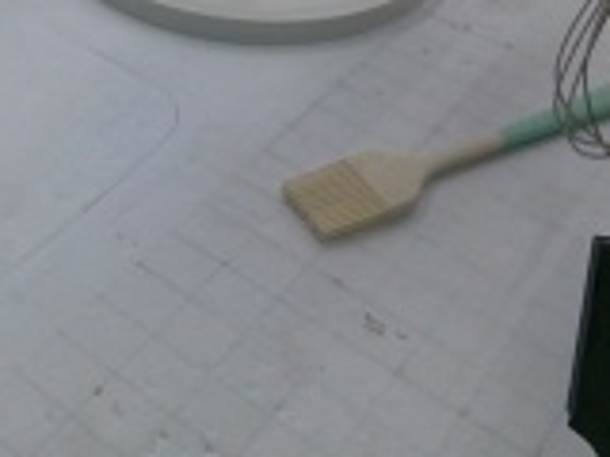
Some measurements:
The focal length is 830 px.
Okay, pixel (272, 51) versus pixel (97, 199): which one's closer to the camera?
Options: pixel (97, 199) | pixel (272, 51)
pixel (97, 199)

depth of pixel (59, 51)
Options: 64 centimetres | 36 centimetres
36 centimetres

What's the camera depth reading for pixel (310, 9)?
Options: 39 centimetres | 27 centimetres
39 centimetres

